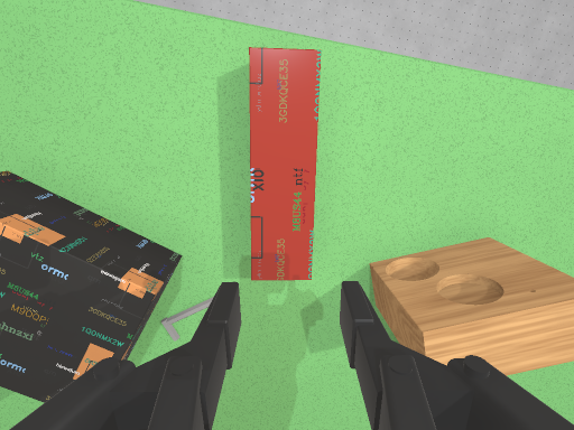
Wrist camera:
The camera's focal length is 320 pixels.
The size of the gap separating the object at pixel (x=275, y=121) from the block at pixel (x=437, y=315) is 0.069 metres.
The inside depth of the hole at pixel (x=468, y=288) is 0.009 metres.
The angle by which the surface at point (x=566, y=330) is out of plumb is 90°.
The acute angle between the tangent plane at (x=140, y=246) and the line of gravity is 0°.
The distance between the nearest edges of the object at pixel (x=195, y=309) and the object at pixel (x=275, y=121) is 0.055 metres.
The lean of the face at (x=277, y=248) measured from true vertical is 90°.
